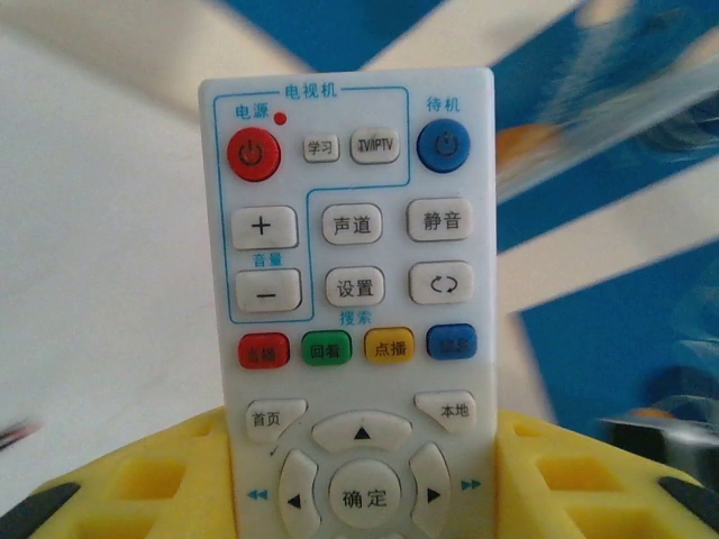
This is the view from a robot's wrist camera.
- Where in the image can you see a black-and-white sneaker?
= can't see any black-and-white sneaker
- Find the depth of the spot at pixel x=404, y=90. (Unit: metres) Leave out the unit.
= 0.069
- Locate a remote control with one point.
= x=349, y=225
